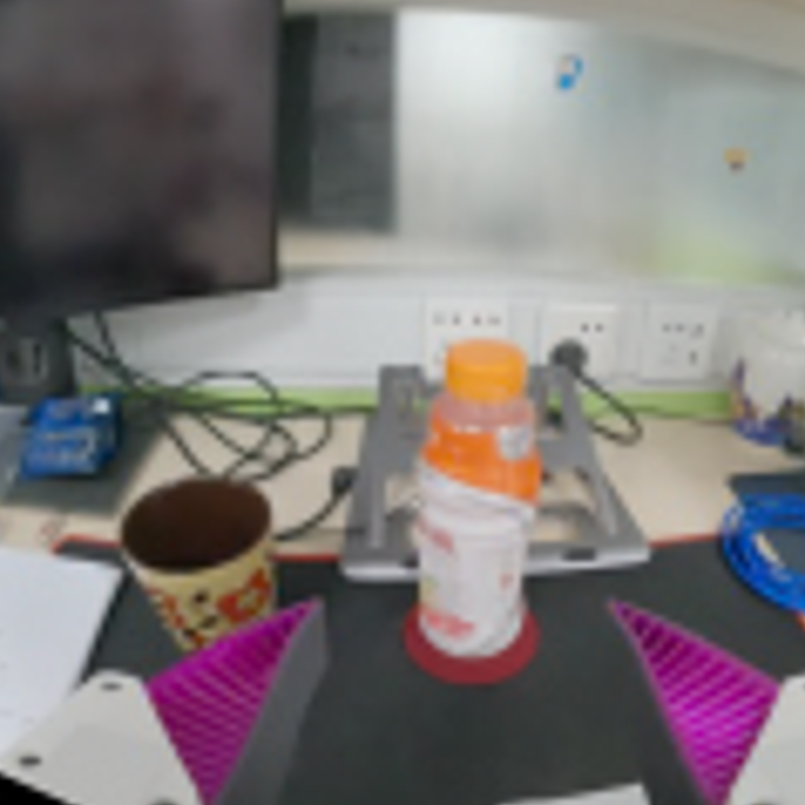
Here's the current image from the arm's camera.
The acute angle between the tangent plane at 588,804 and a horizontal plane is 0°.
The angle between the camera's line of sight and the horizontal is 28°.
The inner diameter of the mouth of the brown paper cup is 9 cm.
